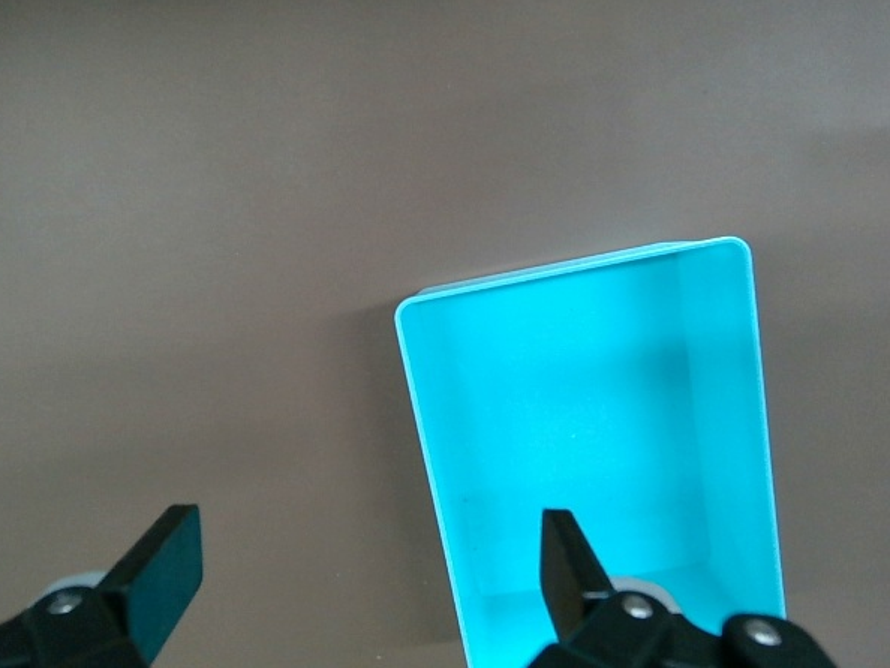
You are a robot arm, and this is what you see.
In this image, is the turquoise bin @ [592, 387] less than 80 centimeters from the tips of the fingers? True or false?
True.

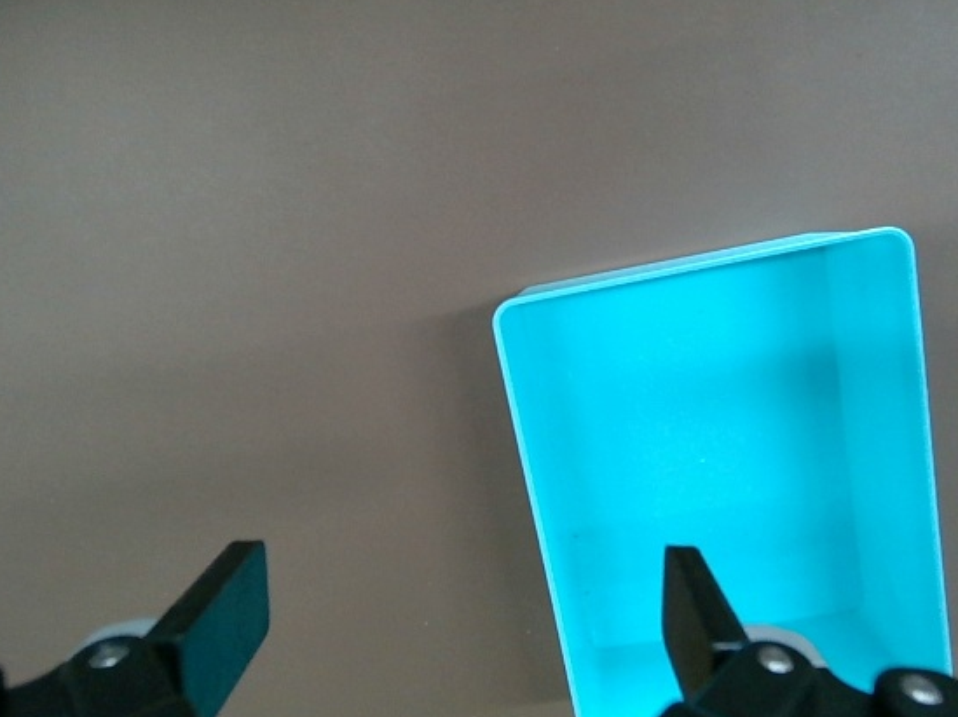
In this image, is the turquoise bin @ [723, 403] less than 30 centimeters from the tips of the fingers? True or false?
False.

